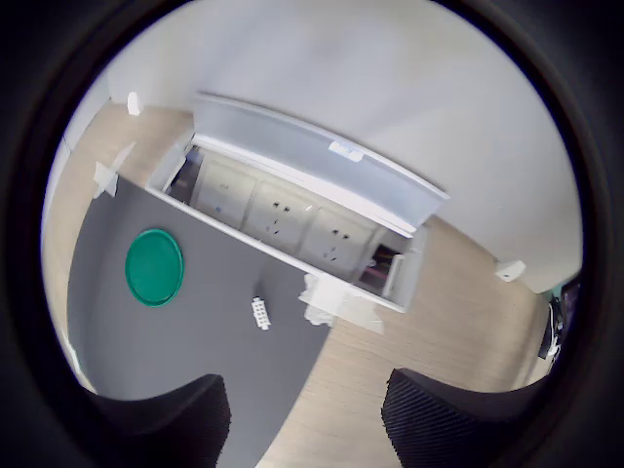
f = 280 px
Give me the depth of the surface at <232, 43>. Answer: 6.4 inches
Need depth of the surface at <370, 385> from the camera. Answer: 9.8 inches
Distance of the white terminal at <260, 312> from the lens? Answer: 9.7 inches
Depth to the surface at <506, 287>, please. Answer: 12.3 inches
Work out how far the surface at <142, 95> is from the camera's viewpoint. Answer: 10.5 inches
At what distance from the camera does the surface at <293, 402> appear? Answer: 9.2 inches
